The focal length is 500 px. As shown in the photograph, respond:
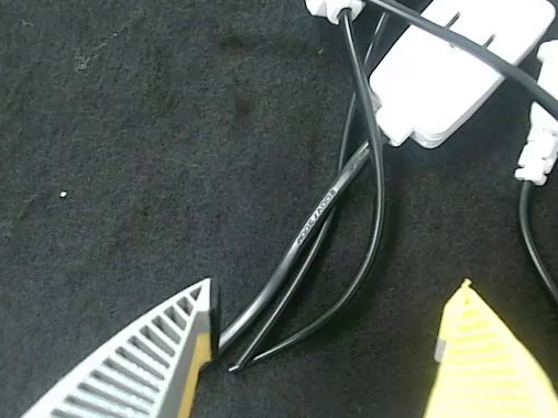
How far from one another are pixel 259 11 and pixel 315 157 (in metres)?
0.057

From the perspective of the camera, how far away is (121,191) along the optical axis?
0.171m

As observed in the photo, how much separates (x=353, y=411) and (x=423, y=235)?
5.6 centimetres

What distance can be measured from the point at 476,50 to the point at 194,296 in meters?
0.101

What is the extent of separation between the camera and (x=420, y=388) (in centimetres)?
14.8

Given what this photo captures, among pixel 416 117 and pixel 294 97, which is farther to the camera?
pixel 294 97

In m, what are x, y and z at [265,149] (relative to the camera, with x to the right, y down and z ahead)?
(-0.004, -0.020, 0.167)

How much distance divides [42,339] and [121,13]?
0.121 metres

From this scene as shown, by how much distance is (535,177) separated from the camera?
0.149 metres

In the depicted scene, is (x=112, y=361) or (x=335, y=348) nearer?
(x=112, y=361)

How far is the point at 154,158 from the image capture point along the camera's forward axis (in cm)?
17.2

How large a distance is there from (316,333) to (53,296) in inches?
3.54

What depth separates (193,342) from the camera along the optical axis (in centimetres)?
10.7

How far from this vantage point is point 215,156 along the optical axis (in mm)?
169

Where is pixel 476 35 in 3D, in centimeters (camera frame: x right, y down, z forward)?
(5.6, -4.9, 14.8)

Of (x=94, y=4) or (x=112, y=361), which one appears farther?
(x=94, y=4)

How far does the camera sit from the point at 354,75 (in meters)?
0.151

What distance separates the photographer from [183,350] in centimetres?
10.0

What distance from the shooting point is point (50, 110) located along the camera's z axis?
0.592 feet

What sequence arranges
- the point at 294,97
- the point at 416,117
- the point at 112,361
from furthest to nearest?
the point at 294,97 → the point at 416,117 → the point at 112,361

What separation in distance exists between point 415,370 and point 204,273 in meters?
0.070

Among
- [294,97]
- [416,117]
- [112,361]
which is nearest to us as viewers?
[112,361]

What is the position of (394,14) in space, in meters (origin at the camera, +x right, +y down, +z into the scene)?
(0.034, -0.057, 0.152)
